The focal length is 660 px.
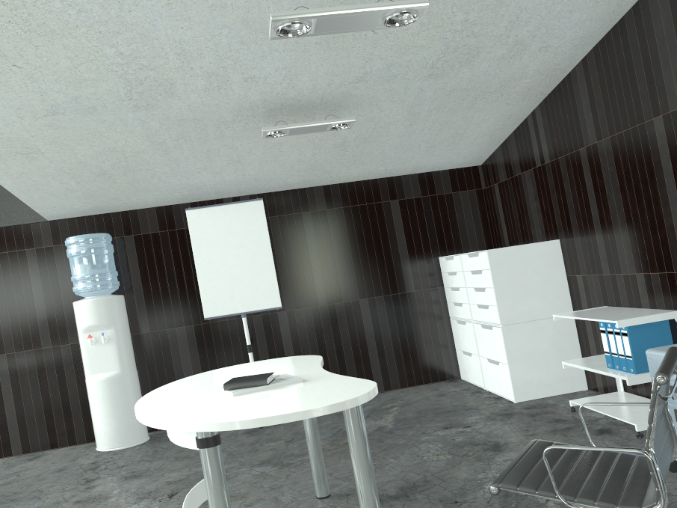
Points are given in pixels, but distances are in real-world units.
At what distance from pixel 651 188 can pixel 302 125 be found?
214 centimetres

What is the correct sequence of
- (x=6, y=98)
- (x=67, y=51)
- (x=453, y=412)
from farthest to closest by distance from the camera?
1. (x=453, y=412)
2. (x=6, y=98)
3. (x=67, y=51)

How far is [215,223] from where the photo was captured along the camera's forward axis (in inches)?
223

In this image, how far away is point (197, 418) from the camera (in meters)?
2.28

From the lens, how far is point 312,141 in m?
5.03

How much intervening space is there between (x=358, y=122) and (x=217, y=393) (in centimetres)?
263

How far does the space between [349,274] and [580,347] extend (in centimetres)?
215

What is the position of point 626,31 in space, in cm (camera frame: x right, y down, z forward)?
(168, -130, 387)

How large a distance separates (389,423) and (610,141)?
8.22 feet

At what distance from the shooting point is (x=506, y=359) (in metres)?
4.98

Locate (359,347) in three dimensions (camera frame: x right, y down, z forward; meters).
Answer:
(0.19, 0.87, 6.16)

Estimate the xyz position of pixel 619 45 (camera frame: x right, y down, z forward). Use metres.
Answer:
(1.68, -1.24, 3.95)

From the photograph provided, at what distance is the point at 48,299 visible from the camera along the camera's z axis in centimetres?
582

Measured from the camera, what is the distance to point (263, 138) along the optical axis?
4390mm

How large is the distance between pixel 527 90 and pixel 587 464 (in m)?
3.13

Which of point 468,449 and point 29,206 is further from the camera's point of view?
point 29,206

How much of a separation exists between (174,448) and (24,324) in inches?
71.9

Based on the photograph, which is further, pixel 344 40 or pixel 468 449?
pixel 468 449

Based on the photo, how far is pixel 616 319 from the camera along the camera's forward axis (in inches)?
148

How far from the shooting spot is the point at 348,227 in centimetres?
620

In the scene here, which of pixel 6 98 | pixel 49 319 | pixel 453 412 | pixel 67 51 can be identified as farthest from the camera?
pixel 49 319

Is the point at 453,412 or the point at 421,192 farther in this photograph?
the point at 421,192

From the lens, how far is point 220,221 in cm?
566
